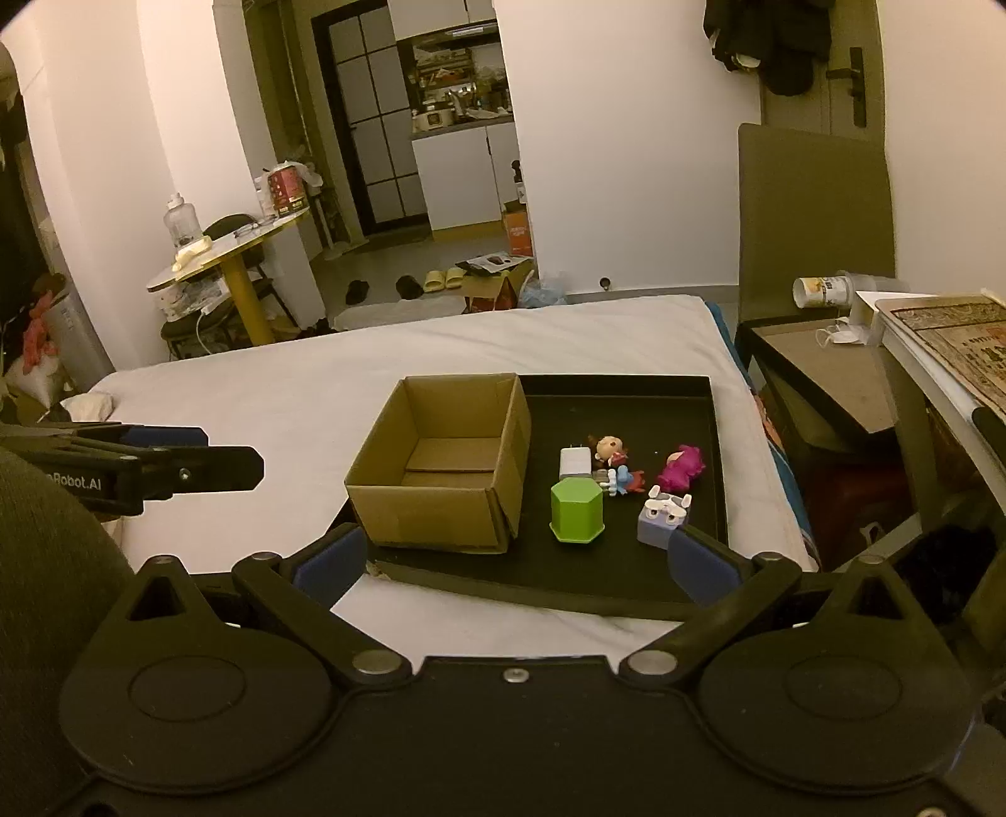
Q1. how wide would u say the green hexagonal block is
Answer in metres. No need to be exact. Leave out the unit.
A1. 0.05

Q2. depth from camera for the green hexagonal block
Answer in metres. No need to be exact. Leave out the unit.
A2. 0.44

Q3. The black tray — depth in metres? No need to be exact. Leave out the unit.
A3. 0.43

